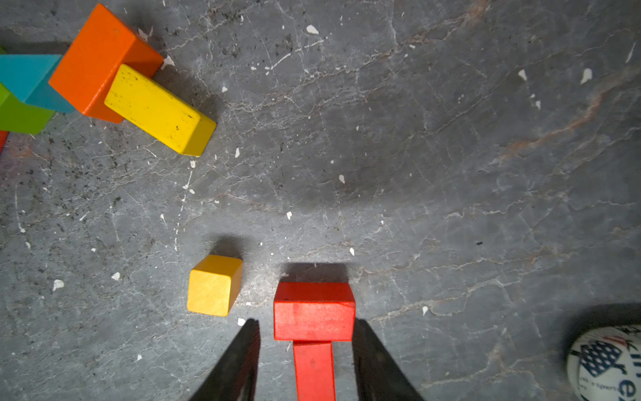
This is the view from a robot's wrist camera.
Can you tell how far the yellow block seen at 139,99 is from the camera (inches)? A rough figure will do. Format: JSON
Answer:
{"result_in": 6}
Is the red block seen at 314,308 positioned less than 2 in from the arm's fingertips? Format: JSON
Answer:
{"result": false}
Give the lateral move that would center the gripper on the yellow block seen at 139,99. Use inches. A rough figure will do. Format: JSON Use signs: + is right.
Answer:
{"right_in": -4}
